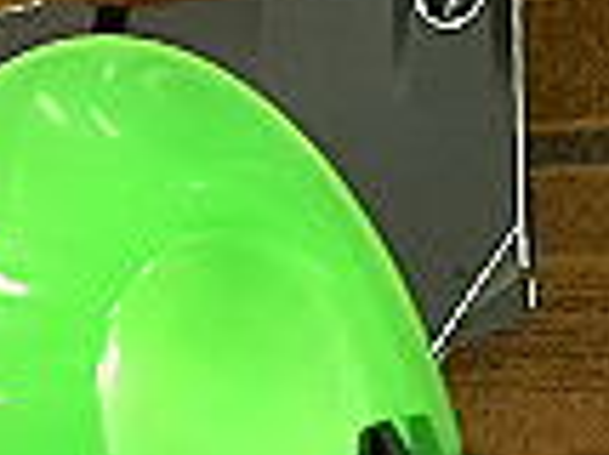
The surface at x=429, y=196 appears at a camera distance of 0.402 m.
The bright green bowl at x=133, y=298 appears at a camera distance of 0.191 m.
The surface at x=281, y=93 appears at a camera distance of 0.446 m.
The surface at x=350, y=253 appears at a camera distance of 0.133 m.
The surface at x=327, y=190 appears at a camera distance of 0.130 m.
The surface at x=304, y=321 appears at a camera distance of 0.165 m.
